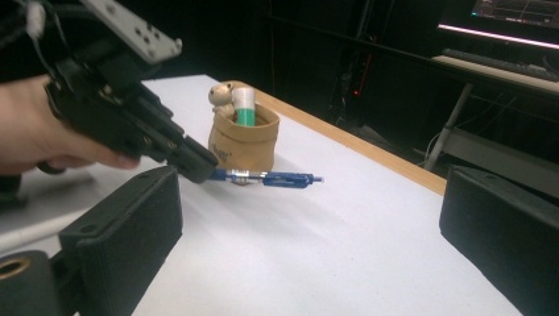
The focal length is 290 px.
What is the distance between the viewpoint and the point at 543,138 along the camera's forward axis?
1.528 m

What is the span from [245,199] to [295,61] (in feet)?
4.548

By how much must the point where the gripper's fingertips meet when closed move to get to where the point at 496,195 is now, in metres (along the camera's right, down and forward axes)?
(0.049, 0.004, -0.036)

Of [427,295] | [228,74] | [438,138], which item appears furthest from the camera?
[438,138]

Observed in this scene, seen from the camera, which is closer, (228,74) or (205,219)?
(205,219)

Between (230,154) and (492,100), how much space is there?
5.732ft

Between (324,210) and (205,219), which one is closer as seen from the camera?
(205,219)

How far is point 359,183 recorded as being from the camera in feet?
1.264

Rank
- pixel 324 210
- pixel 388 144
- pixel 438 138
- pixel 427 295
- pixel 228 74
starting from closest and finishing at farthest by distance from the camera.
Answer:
pixel 427 295
pixel 324 210
pixel 228 74
pixel 438 138
pixel 388 144

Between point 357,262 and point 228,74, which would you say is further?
point 228,74

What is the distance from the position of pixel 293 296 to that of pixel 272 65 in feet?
4.976

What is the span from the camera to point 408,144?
5.960 ft

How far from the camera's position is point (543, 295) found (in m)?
0.066

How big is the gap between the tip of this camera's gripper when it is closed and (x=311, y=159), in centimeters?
31.1

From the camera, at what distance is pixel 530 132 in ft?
5.109

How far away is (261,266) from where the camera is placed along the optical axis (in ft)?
0.804

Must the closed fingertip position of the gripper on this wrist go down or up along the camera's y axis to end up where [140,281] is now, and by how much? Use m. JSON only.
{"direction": "down", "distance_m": 0.024}

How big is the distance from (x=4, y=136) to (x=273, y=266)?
8.97 inches

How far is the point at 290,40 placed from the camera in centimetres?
152.9

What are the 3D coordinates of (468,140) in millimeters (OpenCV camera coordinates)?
(1001, -94, 1511)

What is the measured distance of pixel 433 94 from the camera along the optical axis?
1614mm

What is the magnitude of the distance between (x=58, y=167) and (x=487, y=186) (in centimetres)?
31.2

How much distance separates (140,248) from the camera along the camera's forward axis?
0.071m

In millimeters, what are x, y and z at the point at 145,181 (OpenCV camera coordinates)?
(-38, 6, 80)

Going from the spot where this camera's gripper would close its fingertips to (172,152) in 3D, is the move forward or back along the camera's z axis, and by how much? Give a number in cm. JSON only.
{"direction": "forward", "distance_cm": 13.5}

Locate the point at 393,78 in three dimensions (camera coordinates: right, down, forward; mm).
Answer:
(741, -521, 1865)

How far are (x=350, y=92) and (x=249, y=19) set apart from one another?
993 mm
